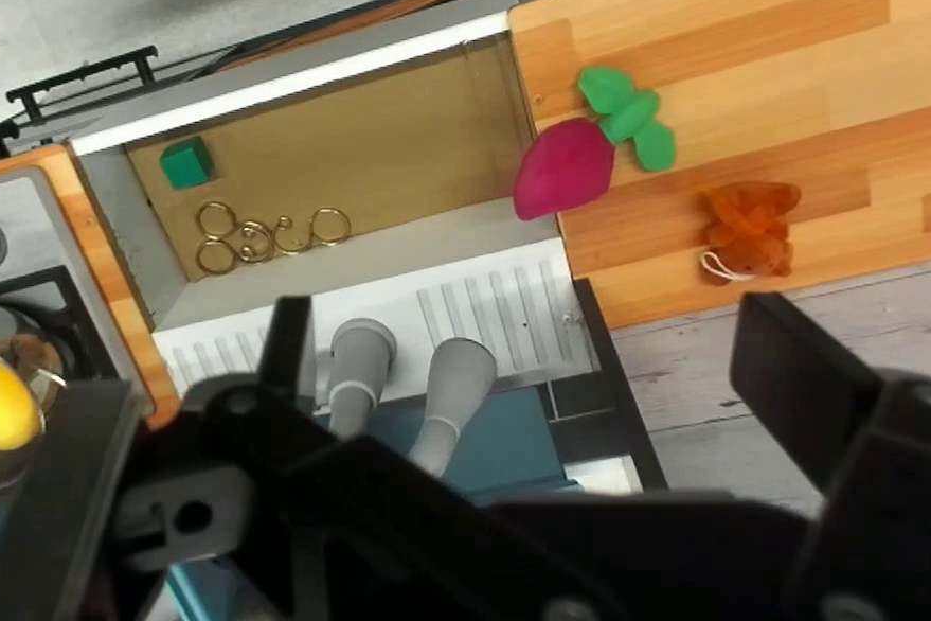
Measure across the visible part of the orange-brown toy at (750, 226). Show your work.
Actual size ≈ 6.2 cm
Opposite edges: (748, 277), (753, 182)
Size in the image = √((753 − 748)² + (277 − 182)²) = 95 px
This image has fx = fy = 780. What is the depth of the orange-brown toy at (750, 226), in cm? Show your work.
Distance from the camera = focal length × actual size / size in the image = 780 × 6.2 / 95 = 50.9 cm
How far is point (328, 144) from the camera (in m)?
0.64
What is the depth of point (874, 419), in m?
0.11
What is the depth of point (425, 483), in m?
0.09
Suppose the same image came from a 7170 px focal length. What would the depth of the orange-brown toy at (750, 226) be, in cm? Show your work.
Distance from the camera = focal length × actual size / size in the image = 7170 × 6.2 / 95 = 467.9 cm
